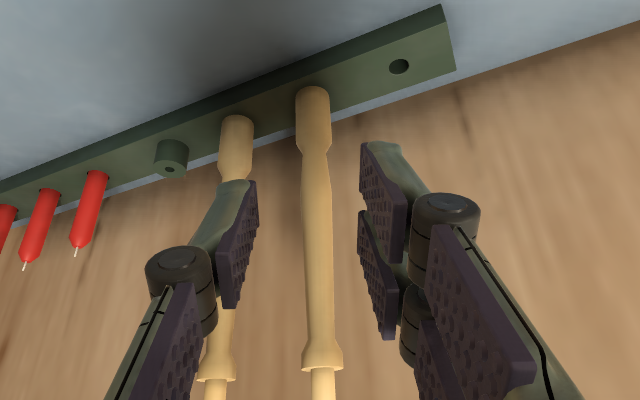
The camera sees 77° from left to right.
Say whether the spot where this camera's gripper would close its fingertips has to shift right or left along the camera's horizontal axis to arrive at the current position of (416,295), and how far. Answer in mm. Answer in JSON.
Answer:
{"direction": "right", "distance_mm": 28}

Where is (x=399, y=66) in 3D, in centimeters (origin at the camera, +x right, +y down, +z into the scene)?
(4.7, -7.9, 23.8)

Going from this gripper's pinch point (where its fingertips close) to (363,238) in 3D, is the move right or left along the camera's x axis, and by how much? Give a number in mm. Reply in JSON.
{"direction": "right", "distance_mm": 19}

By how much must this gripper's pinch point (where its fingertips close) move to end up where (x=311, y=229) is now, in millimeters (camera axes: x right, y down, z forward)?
(-1, 6, 65)

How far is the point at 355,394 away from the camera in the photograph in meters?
0.216

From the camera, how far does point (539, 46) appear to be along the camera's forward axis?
0.241m

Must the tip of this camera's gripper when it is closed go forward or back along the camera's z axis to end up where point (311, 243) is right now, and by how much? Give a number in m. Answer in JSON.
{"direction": "forward", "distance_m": 0.062}

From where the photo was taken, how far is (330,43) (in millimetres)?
233

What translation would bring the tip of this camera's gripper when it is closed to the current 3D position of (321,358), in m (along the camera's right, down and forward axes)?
(0.004, 0.057, 0.034)

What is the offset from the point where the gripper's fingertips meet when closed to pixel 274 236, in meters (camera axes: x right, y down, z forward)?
(-0.029, 0.018, 0.156)

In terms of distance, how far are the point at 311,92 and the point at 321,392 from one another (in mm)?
160

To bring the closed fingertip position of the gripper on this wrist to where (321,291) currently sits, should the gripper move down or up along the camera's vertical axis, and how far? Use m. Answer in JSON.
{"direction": "down", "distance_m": 0.033}

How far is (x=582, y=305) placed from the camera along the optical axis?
0.191m

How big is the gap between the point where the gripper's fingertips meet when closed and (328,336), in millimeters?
66

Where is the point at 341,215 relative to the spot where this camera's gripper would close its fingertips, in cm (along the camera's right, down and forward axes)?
(1.8, 0.2, 14.1)

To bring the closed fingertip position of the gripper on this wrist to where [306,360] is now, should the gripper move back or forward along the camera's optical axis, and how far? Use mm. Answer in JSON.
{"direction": "forward", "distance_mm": 36}

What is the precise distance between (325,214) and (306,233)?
0.014 meters

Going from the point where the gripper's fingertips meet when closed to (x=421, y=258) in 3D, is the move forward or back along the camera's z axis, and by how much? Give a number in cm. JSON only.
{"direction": "back", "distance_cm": 3.8}

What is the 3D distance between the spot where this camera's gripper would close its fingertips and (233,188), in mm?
28
